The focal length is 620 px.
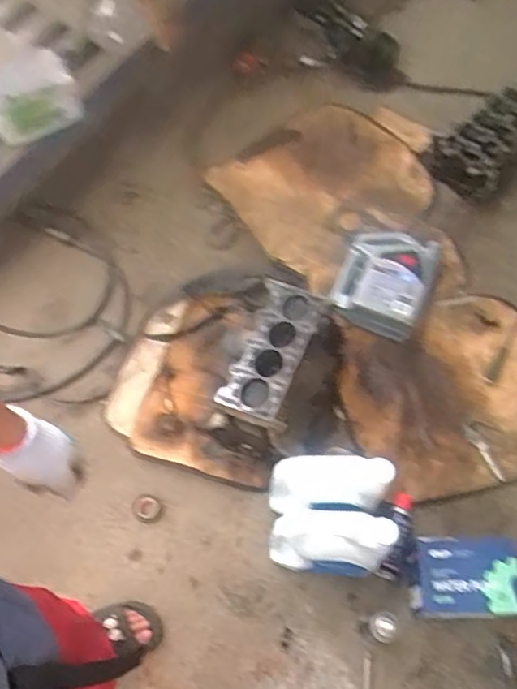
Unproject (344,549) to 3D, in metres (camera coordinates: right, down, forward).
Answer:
(0.164, 0.389, 1.128)

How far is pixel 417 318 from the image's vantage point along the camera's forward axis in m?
1.529

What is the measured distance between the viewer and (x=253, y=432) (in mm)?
1350

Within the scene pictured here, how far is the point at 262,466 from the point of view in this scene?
1.423 metres

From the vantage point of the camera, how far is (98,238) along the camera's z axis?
1788mm

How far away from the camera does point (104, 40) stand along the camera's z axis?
1845 mm

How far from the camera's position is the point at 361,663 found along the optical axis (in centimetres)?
124.4

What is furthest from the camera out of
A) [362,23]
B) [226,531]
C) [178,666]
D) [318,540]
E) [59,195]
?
[362,23]

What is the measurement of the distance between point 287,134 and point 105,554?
1.365 m

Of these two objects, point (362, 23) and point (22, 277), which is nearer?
point (22, 277)

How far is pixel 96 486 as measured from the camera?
4.607 ft

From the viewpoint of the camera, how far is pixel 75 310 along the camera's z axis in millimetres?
1688

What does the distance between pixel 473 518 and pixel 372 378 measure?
0.417m

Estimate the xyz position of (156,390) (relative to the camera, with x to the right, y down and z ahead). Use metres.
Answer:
(-0.249, 0.119, 1.537)

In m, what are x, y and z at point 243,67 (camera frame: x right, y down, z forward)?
(-0.039, -0.852, 2.029)

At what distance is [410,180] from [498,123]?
0.911ft

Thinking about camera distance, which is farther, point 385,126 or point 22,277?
point 385,126

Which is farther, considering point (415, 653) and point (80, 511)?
point (80, 511)

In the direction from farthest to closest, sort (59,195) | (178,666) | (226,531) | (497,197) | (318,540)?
(59,195) > (497,197) > (226,531) > (178,666) > (318,540)

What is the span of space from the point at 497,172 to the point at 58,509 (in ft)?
4.628

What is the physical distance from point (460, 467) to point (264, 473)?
0.471 m

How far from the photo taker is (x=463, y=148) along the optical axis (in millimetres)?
1718

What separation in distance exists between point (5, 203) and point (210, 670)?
1.394 metres
